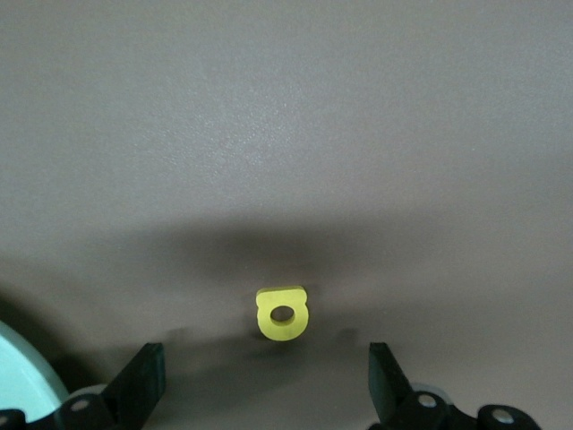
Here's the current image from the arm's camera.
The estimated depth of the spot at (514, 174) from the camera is 17 centimeters.
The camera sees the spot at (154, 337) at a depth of 17 centimeters.
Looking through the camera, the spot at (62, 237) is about 16 centimeters away.
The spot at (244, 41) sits 16 centimeters from the camera.
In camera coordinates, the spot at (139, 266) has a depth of 16 centimeters.
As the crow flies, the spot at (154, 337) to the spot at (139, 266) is 4 centimeters.
